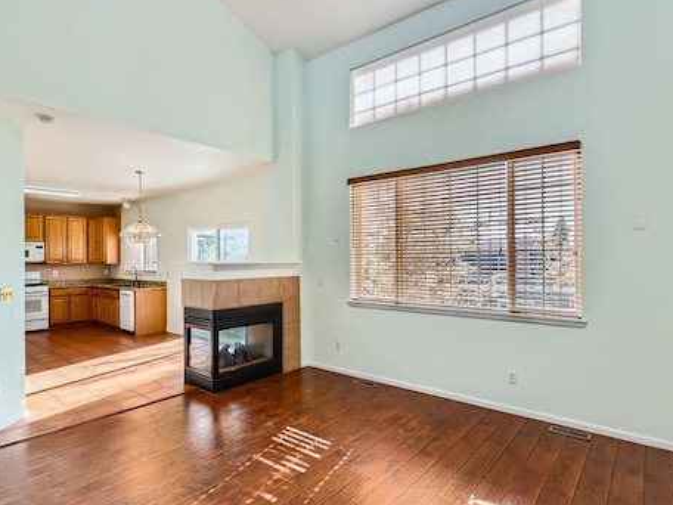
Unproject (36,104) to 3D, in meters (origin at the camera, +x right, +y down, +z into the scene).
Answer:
(-2.35, -1.16, 3.02)

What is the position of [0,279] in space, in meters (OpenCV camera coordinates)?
(-2.81, 0.23, 3.21)

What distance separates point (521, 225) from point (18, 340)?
4572mm

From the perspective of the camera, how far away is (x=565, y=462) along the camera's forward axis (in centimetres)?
275

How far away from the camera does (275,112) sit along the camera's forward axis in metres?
5.13

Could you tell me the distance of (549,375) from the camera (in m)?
3.39

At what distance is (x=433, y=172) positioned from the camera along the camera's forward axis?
4.04 m

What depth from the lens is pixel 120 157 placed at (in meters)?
4.62

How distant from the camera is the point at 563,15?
3.41 metres

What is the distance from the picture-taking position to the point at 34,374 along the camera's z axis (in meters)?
4.66

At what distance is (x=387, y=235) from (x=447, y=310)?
3.48 feet

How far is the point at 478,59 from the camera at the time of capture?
382 centimetres

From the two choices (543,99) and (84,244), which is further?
(84,244)

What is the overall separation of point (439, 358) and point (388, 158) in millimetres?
2182

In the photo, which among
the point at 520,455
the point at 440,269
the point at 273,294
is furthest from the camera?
the point at 273,294

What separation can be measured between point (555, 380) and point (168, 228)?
21.7 feet

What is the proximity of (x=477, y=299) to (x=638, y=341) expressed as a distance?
48.4 inches

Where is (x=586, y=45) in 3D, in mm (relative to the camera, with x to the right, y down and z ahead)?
(2009, -1667, 3247)

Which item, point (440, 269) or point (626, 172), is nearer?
point (626, 172)

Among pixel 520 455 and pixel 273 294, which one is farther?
pixel 273 294

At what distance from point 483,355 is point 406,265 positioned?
1.17 metres

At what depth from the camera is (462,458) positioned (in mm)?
2808

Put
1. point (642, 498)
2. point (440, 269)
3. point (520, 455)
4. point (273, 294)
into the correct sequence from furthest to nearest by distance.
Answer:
1. point (273, 294)
2. point (440, 269)
3. point (520, 455)
4. point (642, 498)
